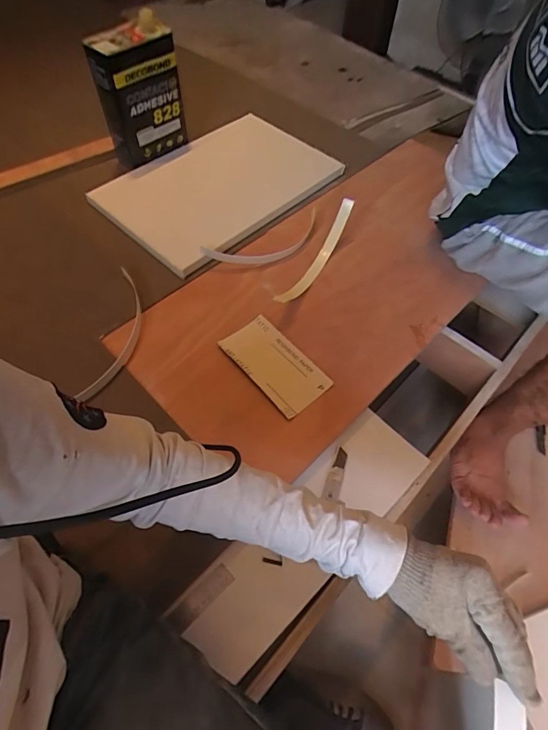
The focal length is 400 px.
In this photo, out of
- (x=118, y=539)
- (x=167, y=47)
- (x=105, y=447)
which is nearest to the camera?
(x=105, y=447)

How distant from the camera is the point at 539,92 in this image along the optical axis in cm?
50.5

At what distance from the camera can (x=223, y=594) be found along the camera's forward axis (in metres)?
0.534

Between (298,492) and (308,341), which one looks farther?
(308,341)

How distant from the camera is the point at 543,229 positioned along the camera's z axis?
0.599 meters

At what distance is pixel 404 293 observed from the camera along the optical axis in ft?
2.607

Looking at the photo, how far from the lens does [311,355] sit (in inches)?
27.31

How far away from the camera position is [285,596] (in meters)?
0.534

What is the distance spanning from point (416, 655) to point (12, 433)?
84.0 centimetres

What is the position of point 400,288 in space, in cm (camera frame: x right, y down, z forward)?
(25.2, -15.2, 80.1)

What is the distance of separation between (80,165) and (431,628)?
1.115 meters

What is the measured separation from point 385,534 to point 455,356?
19.97 inches

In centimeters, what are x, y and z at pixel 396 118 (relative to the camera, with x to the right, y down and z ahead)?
(33.9, -68.4, 111.9)

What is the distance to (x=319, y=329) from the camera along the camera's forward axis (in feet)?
2.433

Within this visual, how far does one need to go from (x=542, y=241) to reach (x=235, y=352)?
49.7 centimetres

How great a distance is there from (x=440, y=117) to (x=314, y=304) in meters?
0.802

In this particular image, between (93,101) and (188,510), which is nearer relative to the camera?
(188,510)

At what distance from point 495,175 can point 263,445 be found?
1.872 ft

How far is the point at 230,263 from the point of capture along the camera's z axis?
78.6 centimetres

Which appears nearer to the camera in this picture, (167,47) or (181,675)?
(181,675)

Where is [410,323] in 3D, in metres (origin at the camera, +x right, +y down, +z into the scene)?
(0.253, -0.077, 0.749)

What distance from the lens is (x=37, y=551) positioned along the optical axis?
374 mm

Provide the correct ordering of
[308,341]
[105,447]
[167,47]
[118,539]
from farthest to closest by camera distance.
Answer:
1. [167,47]
2. [308,341]
3. [118,539]
4. [105,447]
